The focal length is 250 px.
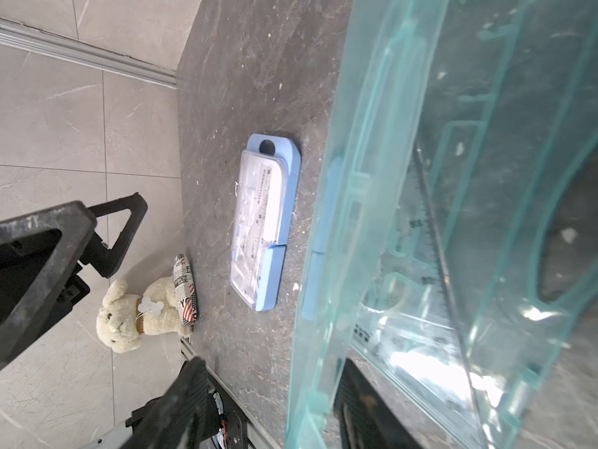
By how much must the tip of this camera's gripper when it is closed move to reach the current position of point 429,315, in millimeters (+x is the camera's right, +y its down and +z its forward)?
(94, 5, 80)

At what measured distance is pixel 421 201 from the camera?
0.177 meters

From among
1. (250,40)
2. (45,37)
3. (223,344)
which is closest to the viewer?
(250,40)

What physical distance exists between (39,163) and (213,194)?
0.458 meters

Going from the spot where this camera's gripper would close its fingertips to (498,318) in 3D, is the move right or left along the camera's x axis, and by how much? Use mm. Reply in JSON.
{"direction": "right", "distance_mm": 116}

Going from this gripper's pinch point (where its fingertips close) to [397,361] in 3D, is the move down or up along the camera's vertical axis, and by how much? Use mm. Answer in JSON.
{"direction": "down", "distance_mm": 43}

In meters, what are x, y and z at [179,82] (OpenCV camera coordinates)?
(-0.325, -0.357, 0.645)

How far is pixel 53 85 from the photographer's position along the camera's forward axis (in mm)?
558

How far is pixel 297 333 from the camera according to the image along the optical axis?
0.922 ft

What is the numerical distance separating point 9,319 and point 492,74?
10.95 inches

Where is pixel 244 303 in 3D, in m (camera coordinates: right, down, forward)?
(-0.087, 0.113, 0.382)

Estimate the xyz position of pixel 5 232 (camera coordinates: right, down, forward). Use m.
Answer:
(-0.148, 0.004, 0.111)

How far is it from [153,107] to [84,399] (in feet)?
2.429

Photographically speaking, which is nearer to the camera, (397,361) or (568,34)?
(568,34)

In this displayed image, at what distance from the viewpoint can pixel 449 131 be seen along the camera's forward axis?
6.41 inches

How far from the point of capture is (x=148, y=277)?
25.80 inches

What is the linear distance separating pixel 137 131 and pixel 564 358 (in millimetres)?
847

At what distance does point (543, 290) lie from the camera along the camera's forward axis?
13.5 cm

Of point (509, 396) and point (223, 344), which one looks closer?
point (509, 396)

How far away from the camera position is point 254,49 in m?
0.335

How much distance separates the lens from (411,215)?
0.182 m

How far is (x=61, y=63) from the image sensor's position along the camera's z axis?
1.875ft

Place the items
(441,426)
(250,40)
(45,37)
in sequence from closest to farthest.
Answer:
(441,426), (250,40), (45,37)

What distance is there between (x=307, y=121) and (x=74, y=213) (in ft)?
0.688

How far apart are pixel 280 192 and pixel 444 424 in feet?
0.690

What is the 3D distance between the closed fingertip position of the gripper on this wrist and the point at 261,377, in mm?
297
